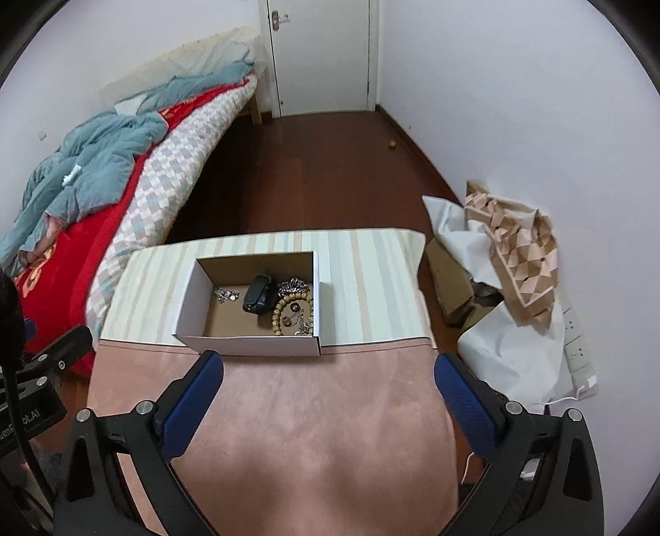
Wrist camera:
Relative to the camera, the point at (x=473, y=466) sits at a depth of 51.6 centimeters.
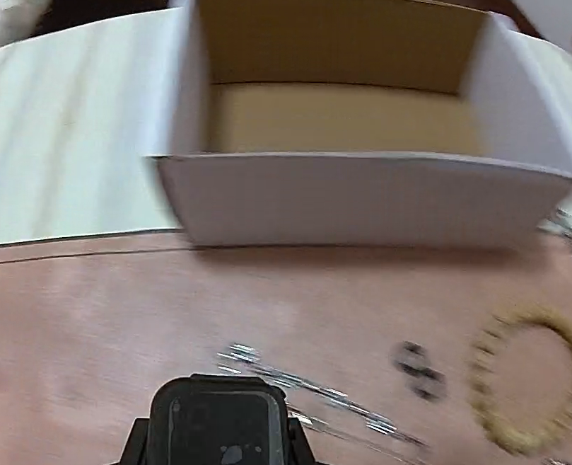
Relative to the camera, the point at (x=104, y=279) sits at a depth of 19.7 centimeters.
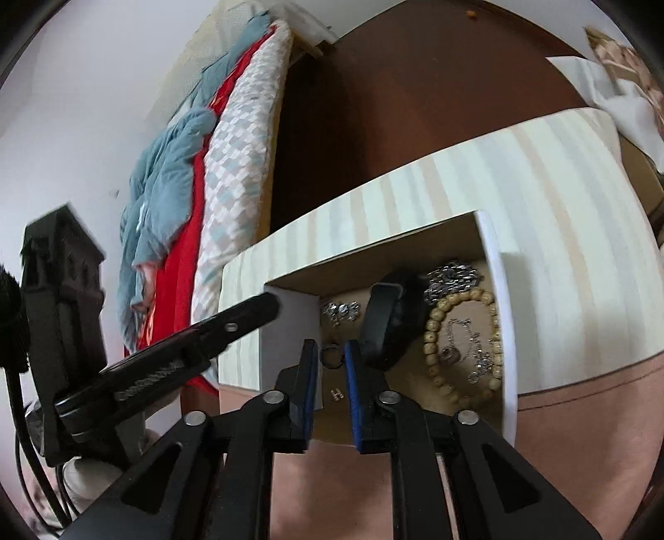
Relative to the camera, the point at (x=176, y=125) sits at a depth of 68.8 centimeters.
